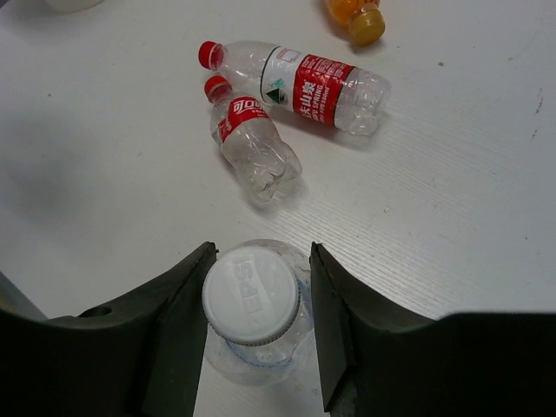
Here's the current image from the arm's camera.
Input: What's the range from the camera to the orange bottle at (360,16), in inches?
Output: around 15.4 in
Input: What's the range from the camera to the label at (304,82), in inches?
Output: around 13.7 in
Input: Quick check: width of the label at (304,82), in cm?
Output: around 5.8 cm
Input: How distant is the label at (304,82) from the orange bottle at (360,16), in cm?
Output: around 12.5 cm
